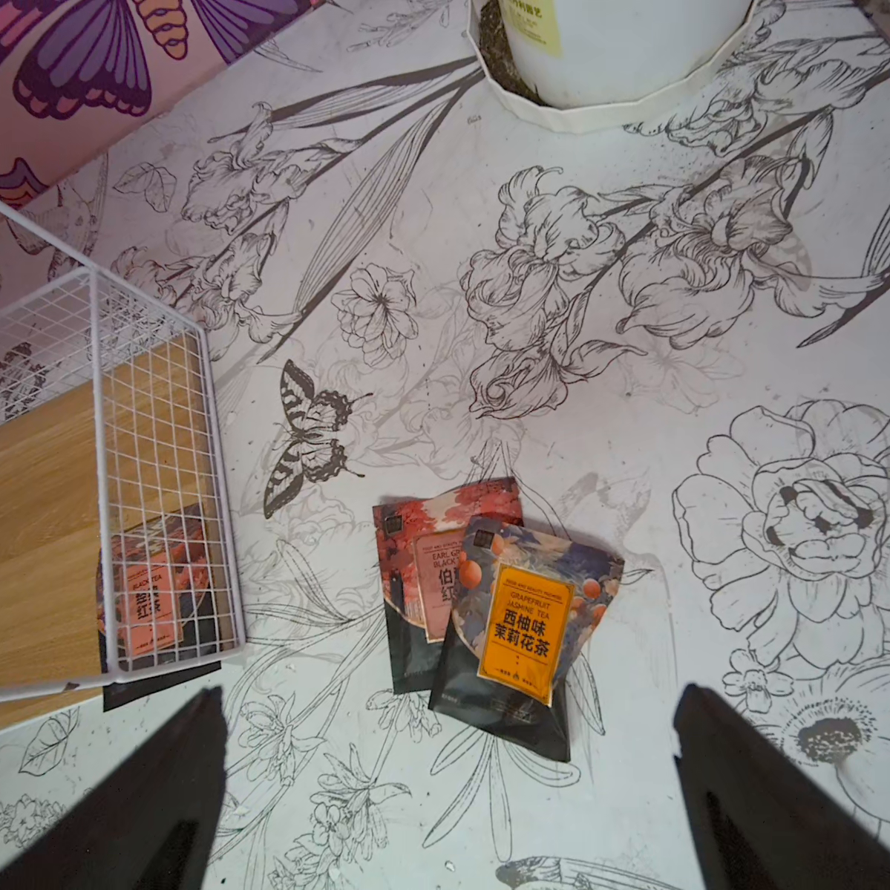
Fingertip proximity: the white pot near (x=606, y=55) or the orange tea bag near (x=523, y=623)?
Answer:
the orange tea bag
